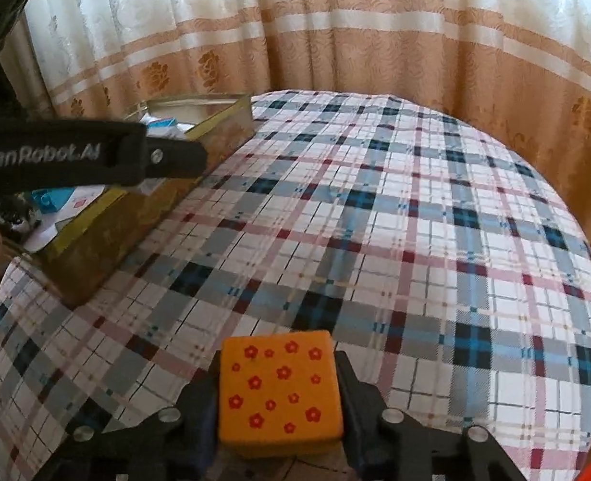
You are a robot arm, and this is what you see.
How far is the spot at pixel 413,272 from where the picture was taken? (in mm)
Approximately 161 mm.
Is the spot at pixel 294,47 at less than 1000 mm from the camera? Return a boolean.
True
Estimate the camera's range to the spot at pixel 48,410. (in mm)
Approximately 99 mm.
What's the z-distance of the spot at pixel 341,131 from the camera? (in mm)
Approximately 327 mm.
